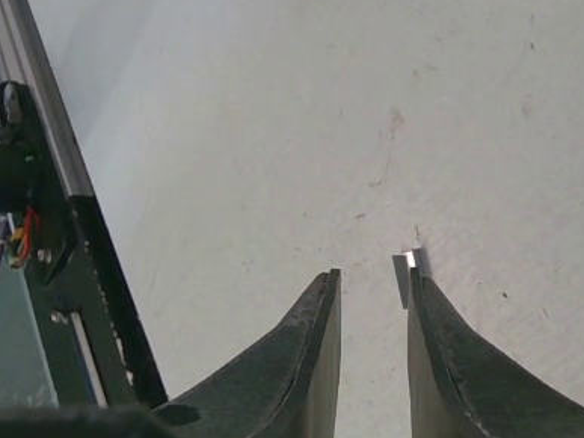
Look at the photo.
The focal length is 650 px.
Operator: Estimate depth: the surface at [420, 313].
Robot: About 11.4 cm.
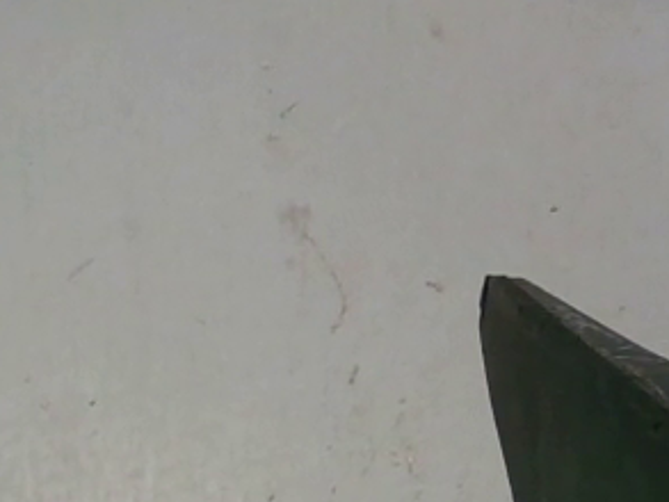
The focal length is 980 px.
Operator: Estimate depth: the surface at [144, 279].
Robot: About 24.6 cm.
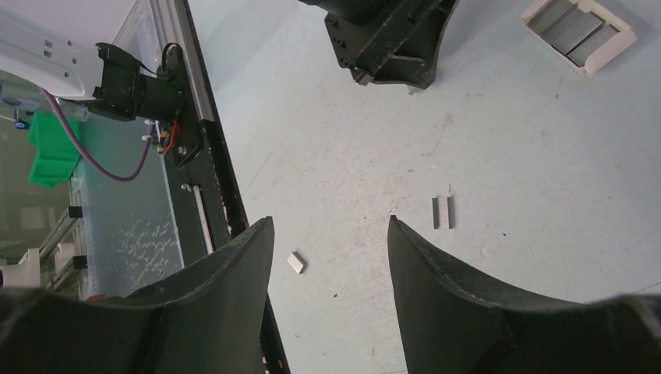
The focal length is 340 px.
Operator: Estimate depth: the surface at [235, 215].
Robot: About 45.3 cm.
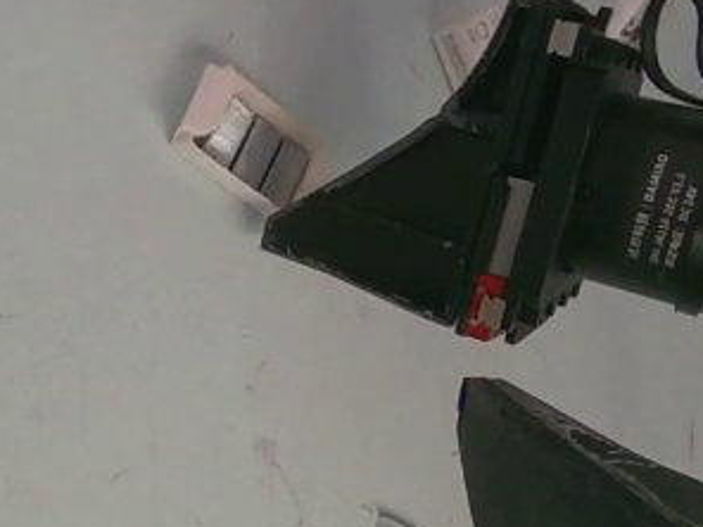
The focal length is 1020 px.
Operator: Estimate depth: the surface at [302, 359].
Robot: About 39.0 cm.
